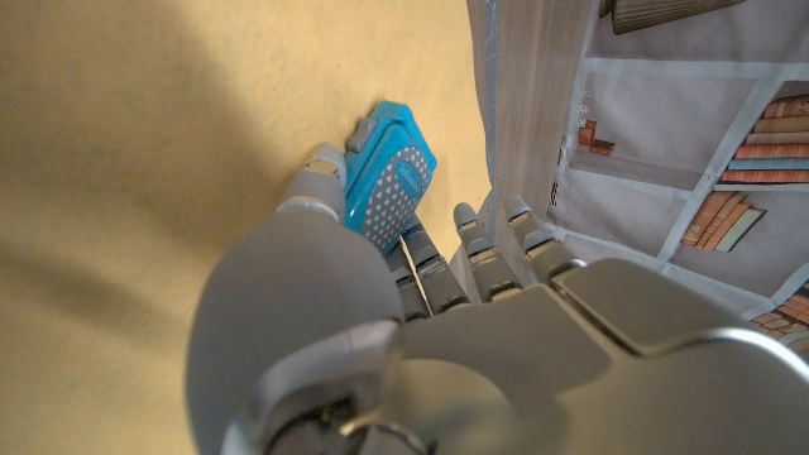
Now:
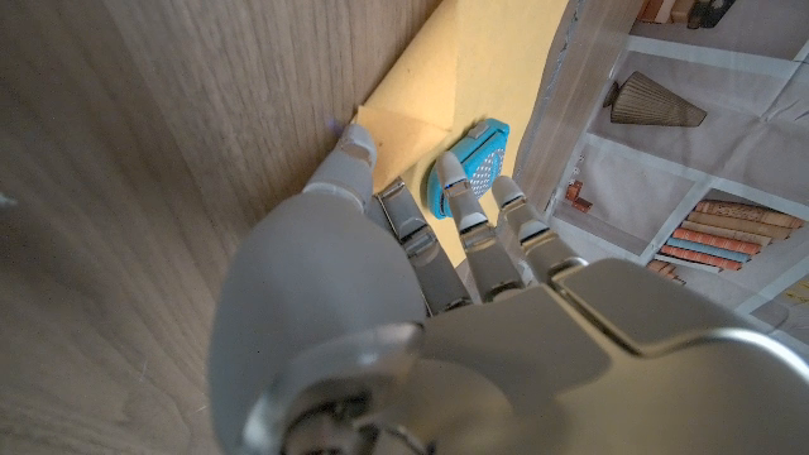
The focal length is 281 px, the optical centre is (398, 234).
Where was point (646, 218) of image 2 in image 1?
[692, 143]
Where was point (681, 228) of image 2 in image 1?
[747, 144]
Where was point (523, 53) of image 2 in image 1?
[409, 27]
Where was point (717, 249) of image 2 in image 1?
[807, 160]
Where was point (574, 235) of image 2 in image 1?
[600, 184]
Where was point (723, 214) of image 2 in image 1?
[807, 112]
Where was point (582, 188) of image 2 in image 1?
[597, 128]
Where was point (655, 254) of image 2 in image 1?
[714, 185]
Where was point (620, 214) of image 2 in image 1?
[654, 146]
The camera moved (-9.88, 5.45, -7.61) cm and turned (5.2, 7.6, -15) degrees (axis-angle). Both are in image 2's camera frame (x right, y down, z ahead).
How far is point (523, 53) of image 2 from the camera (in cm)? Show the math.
Same point in image 1: (409, 27)
Lens distortion: small, but non-square pixels can throw off triangulation
Depth ≈ 24.4 cm
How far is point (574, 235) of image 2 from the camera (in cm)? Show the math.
Same point in image 1: (600, 184)
Lens distortion: small
With the camera's turn undone = (600, 184) rotated by (-5.2, -7.6, 15) degrees = (550, 257)
Shift in x = 550 − 574 = -24 px
Pixels from centre = 550 − 398 = 152 px
Depth = (focal length × move right − pixels from centre × move ahead) / shift = (281 × (-9.88) − 152 × (-7.61)) / (-24) = (-2776.28 − (-1156.72)) / (-24) = -1619.56 / (-24) = 67.5 cm
